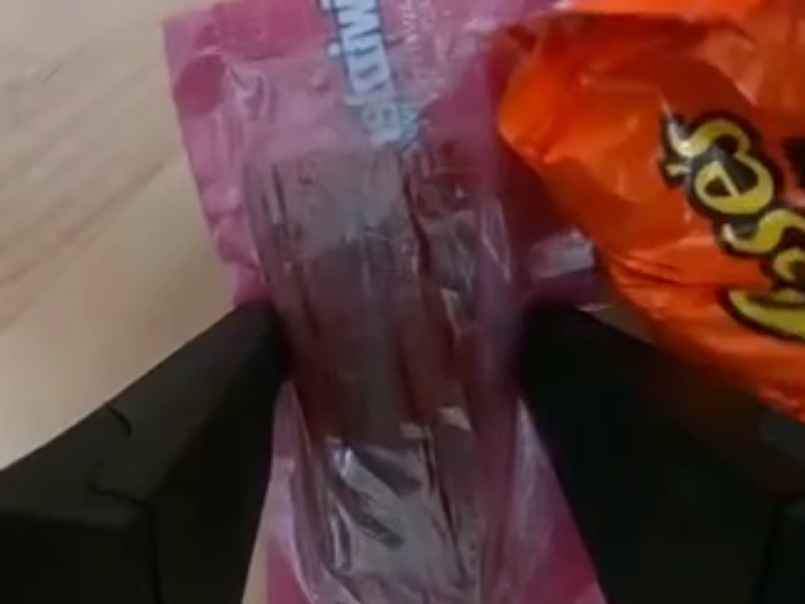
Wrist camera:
> Would a block dropped immediately to the image-right of the orange wrapper at pixel (793, 195) crowd the space between the orange wrapper at pixel (793, 195) and the pinkish-mauve wrapper at pixel (383, 170)?
no
> If a tracker's offset is estimated x minus true x (rightward positive), and it put the estimate on the pinkish-mauve wrapper at pixel (383, 170) when the truth was the orange wrapper at pixel (793, 195), is the offset negative or positive?
negative
